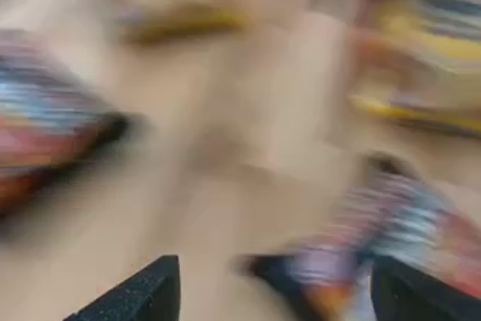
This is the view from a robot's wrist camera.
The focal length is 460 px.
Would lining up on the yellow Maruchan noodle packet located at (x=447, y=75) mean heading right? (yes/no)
Yes
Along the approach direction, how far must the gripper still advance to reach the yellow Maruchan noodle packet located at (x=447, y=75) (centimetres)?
27.1
